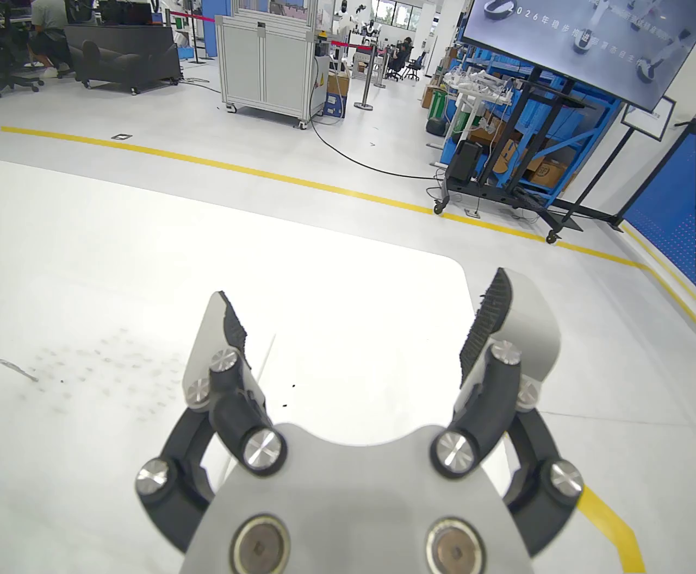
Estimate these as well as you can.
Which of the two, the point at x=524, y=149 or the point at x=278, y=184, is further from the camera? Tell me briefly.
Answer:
the point at x=524, y=149
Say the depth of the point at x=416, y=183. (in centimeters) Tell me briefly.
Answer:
229 centimetres.
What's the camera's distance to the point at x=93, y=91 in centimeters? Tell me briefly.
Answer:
Looks like 271 centimetres.
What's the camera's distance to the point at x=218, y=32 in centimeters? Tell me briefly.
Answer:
Estimated at 229 centimetres.
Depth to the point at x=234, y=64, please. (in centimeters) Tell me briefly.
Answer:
It's 246 centimetres away.
